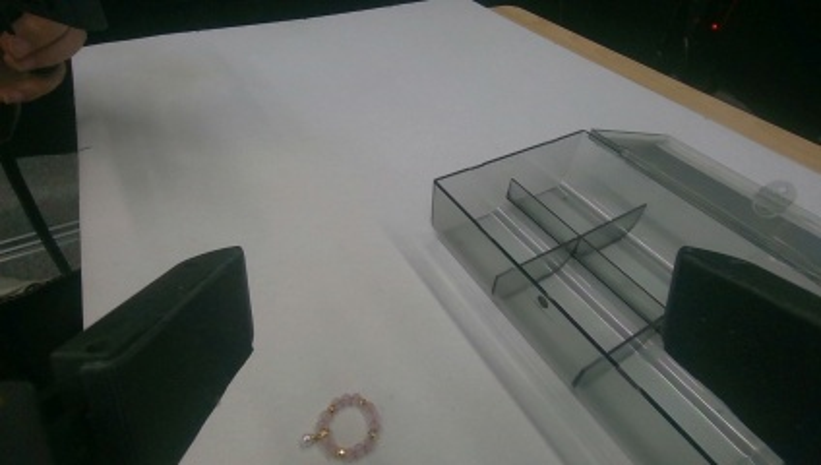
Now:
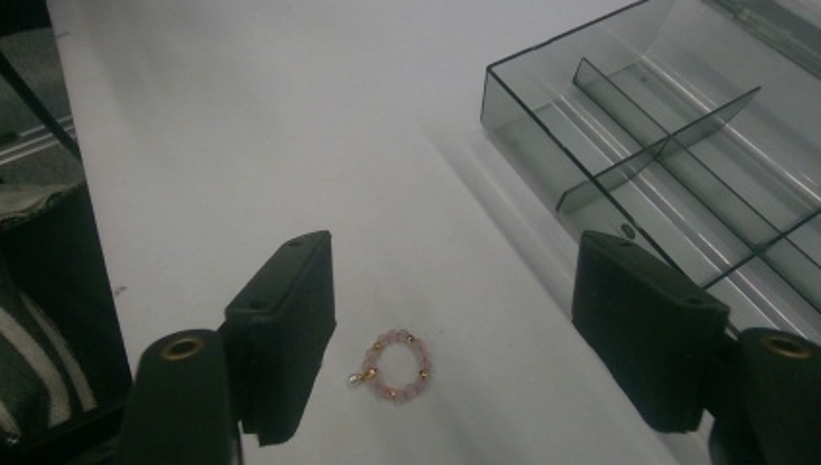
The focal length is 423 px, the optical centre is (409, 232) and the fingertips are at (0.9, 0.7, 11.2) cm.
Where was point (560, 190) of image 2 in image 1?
[493, 275]
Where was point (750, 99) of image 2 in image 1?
[641, 214]
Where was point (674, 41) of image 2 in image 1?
[585, 171]
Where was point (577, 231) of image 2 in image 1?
[512, 313]
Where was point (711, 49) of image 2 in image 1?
[610, 177]
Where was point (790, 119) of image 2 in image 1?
[671, 228]
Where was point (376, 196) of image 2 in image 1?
[339, 281]
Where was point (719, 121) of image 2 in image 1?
[621, 229]
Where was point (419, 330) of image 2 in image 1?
[370, 394]
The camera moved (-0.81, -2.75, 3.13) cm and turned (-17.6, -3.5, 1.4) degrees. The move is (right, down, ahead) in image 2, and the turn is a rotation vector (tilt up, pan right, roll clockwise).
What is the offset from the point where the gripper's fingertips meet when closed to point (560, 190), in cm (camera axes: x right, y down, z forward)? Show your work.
Match in image 1: (493, 275)
Lens distortion: small
Corrected for the turn = (493, 275) rotated by (17.6, 3.5, -1.4) degrees = (522, 141)
Disparity in y = 141 - 190 = -49 px
Pixels from centre = 141 - 232 = -91 px
Depth = (focal length * move down - pixels from centre * move ahead) / disparity = (423 * (-2.75) - (-91) * 3.13) / (-49) = (-1163.25 - (-284.83)) / (-49) = -878.42 / (-49) = 17.9 cm
Right of the camera = (x - centre x) * depth / focal length = (560 - 409) * 17.9 / 423 = 6.4 cm
Down from the camera = (y - centre y) * depth / focal length = (190 - 232) * 17.9 / 423 = -1.8 cm
Offset = (right, down, depth) - fingertips = (6.4, -1.8, 17.9) - (0.9, 0.7, 11.2) = (5.5, -2.5, 6.7) cm
Between the fingers? no
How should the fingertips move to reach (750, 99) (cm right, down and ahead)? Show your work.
Match in image 1: (641, 214)
Lens distortion: small
Corrected for the turn = (641, 214) rotated by (17.6, 3.5, -1.4) degrees = (691, 67)
Disparity in x = 691 - 750 = -59 px
Pixels from centre = 691 - 409 = 282 px
Depth = (focal length * move right - pixels from centre * move ahead) / disparity = (423 * (-0.81) - 282 * 3.13) / (-59) = (-342.63 - 882.66) / (-59) = -1225.29 / (-59) = 20.8 cm
Right of the camera ≈ 17.0 cm
Down from the camera ≈ -6.6 cm
Offset = (right, down, depth) - fingertips = (17.0, -6.6, 20.8) - (0.9, 0.7, 11.2) = (16.1, -7.3, 9.6) cm
Between the fingers? no
